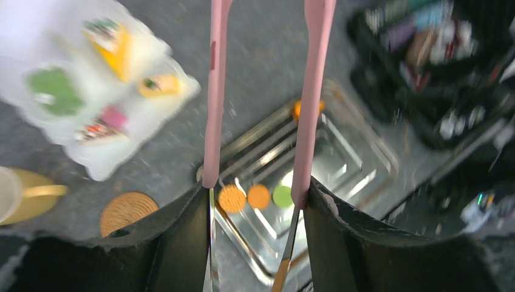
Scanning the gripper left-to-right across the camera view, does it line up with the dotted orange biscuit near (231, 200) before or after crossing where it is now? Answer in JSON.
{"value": "before"}
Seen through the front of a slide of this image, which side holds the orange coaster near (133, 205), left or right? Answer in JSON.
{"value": "left"}
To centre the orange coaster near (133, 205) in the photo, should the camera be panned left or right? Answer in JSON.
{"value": "left"}
